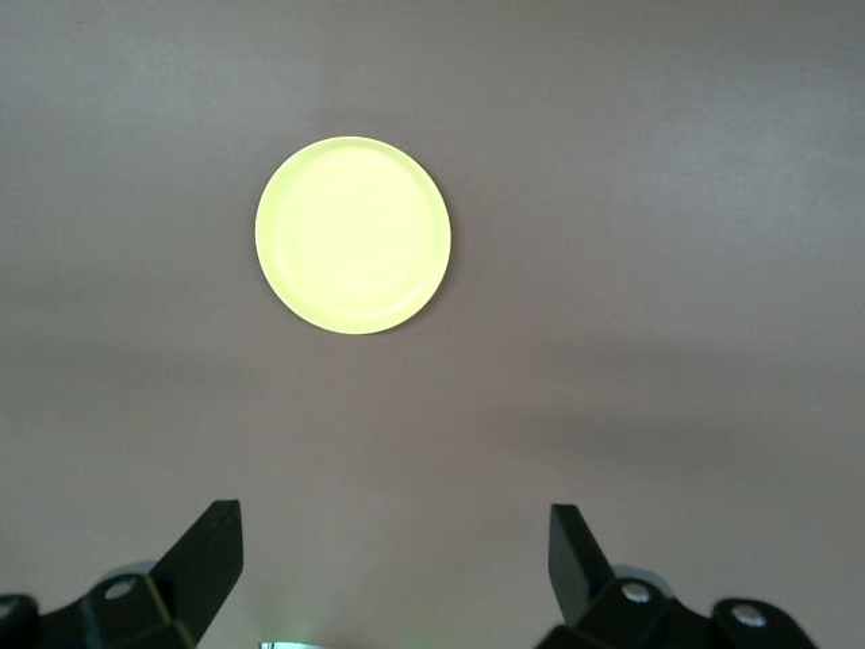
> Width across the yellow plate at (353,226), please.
I'd put it at 7.3 inches.
